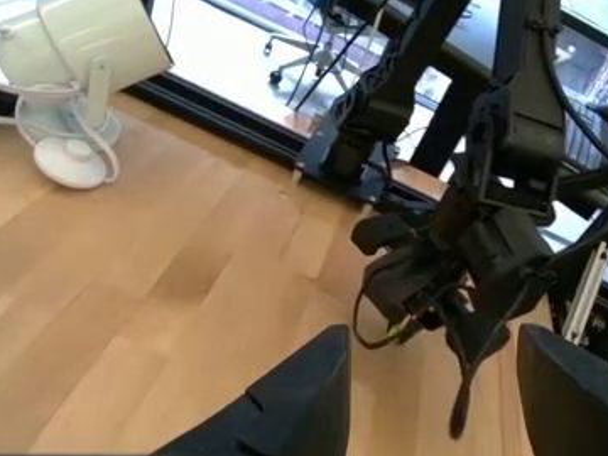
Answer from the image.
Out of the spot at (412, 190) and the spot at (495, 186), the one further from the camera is the spot at (412, 190).
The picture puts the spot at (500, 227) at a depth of 44.7cm.
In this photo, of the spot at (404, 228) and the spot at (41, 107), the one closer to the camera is the spot at (404, 228).
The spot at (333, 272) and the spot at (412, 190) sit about 27.2cm from each other.
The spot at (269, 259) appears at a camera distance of 64.6cm.
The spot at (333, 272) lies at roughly 66.8cm from the camera.
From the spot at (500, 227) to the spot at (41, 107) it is 50.0cm.
